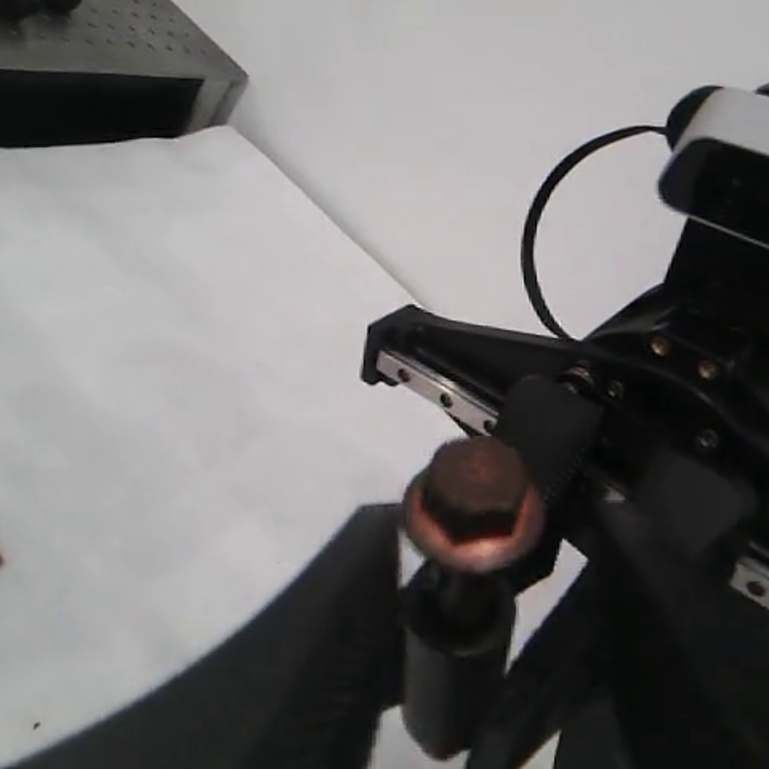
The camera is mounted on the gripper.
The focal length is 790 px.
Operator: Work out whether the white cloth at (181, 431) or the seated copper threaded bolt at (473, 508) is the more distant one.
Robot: The white cloth
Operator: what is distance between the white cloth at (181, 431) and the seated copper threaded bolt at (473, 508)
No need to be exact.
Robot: 48 centimetres
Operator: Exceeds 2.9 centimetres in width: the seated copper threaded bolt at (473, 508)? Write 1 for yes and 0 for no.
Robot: 0
